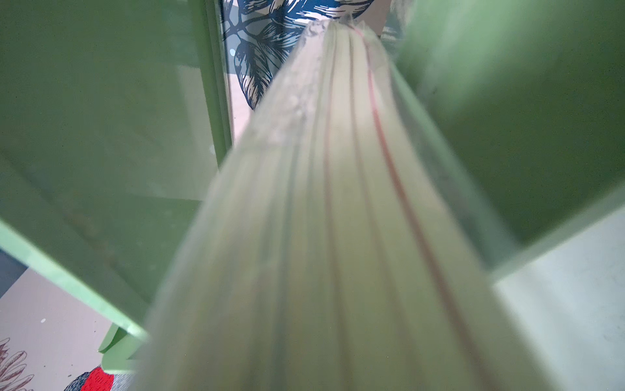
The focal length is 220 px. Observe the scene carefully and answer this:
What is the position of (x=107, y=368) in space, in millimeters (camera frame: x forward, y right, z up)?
(205, -190, -154)

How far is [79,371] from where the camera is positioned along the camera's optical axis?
0.520 metres

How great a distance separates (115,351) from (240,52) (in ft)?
1.300

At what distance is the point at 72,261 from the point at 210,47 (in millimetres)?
172

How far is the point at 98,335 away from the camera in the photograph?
57.0cm

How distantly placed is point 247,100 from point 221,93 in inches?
8.40

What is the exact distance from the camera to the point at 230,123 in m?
0.243

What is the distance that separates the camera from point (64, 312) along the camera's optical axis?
0.592 meters

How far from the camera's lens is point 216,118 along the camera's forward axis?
0.221 meters

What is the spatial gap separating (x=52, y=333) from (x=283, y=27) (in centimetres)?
87.2

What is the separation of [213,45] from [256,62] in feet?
0.681

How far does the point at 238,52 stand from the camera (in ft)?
1.186

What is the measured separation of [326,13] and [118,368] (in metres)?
0.467

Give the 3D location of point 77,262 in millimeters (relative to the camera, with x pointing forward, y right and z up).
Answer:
(78, -83, -24)

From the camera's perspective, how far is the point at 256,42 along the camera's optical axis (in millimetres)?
352

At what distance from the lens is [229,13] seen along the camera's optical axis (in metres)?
0.329

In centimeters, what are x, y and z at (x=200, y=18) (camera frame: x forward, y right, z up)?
(16.3, -8.3, 12.1)

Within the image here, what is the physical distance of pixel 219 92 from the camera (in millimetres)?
211
